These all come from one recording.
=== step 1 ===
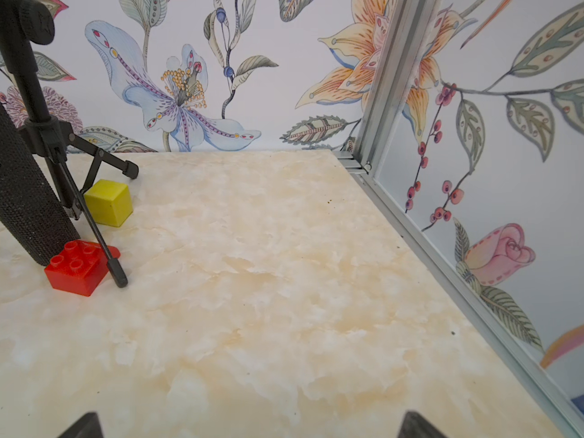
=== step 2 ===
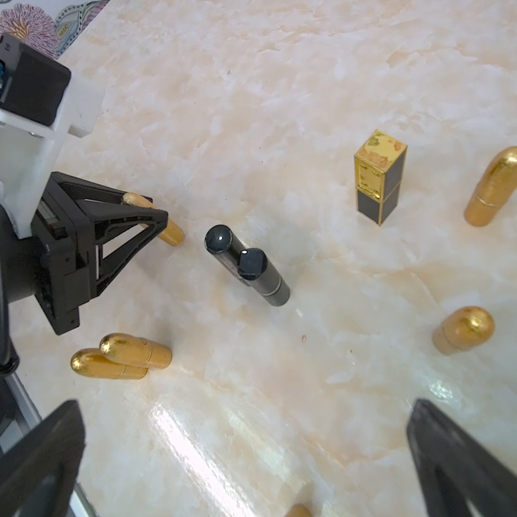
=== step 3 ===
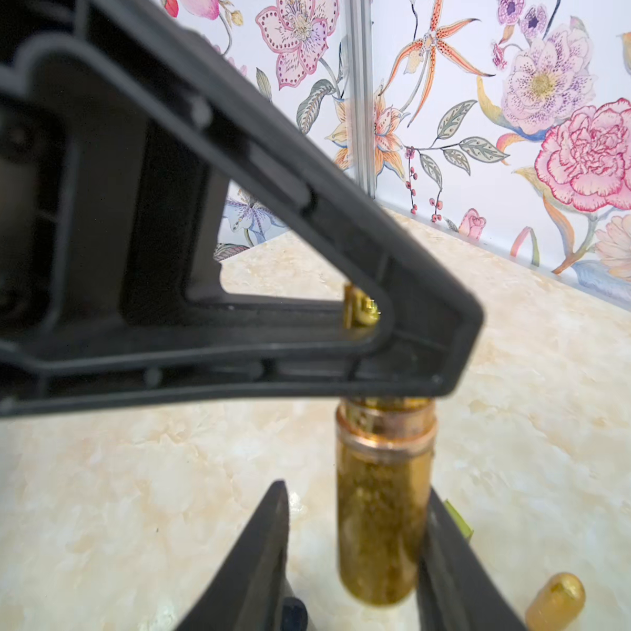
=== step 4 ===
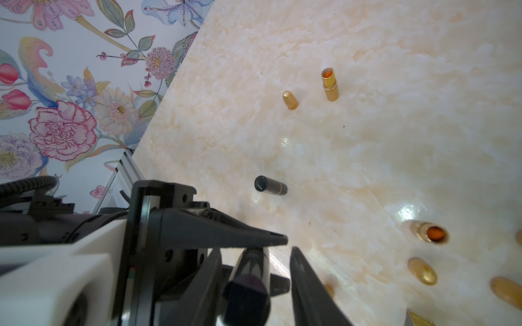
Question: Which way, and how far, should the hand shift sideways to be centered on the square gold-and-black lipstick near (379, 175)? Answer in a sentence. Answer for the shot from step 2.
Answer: To line the gripper up with the square gold-and-black lipstick near (379, 175), it needs to move 8.2 cm to the right.

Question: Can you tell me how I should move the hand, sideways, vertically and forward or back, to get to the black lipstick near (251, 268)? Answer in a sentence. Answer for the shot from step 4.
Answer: Expressed in the hand's own frame, the displacement to the black lipstick near (251, 268) is 0.3 cm to the left, 0.0 cm down and 0.4 cm back.

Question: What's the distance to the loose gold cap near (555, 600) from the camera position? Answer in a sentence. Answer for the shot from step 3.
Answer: The loose gold cap near (555, 600) appears at a camera distance of 20.5 cm.

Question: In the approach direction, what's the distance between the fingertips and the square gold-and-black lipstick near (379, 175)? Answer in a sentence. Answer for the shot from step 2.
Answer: In the gripper's forward direction, the gap from the tips to the square gold-and-black lipstick near (379, 175) measures 13.8 cm.

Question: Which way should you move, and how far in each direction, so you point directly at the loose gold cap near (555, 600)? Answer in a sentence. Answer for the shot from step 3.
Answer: Depth aside, aligning with the loose gold cap near (555, 600) needs a move of 12.0 cm to the right and 14.9 cm down.

